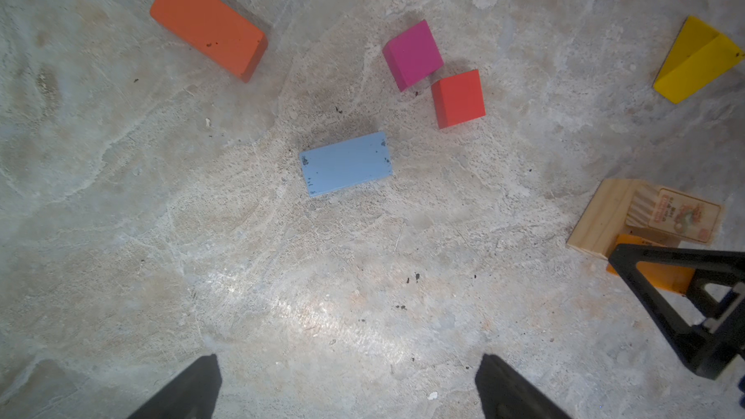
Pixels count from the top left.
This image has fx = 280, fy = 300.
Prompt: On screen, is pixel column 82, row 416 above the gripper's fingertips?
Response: no

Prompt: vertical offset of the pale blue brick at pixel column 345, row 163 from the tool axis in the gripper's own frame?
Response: 0.030 metres up

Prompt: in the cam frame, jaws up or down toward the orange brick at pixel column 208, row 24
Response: up

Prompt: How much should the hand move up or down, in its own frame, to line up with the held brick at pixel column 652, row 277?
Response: 0.037 metres down

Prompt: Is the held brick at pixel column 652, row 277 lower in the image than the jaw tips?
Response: no

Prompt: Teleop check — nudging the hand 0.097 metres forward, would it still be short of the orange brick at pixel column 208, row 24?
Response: yes

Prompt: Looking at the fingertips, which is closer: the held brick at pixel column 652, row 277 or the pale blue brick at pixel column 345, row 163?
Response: the pale blue brick

